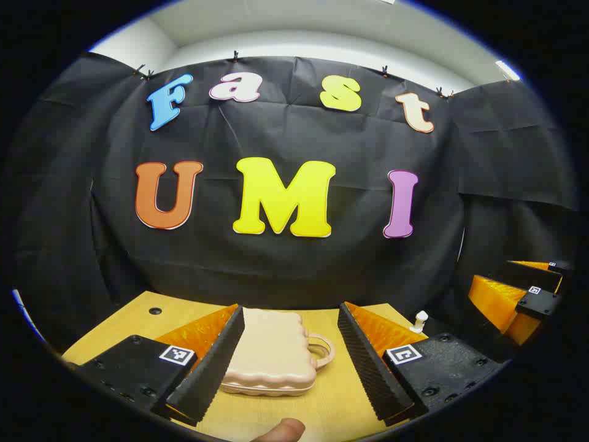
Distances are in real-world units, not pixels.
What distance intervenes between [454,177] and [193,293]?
4.285ft

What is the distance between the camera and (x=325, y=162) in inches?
25.94

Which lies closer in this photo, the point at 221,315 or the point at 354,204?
the point at 221,315

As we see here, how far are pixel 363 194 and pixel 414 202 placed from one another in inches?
9.48

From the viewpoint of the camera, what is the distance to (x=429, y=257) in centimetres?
68.3

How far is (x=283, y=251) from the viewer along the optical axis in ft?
2.161

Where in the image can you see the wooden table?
[327, 404]

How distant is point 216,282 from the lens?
64.7 cm

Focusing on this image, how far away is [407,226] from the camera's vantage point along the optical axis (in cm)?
68.3

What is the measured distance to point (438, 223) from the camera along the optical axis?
0.690m

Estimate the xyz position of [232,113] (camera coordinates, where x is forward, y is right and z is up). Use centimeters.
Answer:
(60.7, -23.8, 46.6)

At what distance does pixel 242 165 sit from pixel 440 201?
0.851 meters

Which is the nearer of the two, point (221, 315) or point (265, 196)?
point (221, 315)

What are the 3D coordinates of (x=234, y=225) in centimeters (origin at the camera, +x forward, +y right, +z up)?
(64.4, -20.5, -1.8)

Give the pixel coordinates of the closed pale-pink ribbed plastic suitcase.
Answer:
[272, 356]

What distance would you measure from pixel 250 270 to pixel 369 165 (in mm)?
620

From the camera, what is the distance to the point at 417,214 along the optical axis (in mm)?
687

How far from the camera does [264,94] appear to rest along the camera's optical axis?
610 millimetres
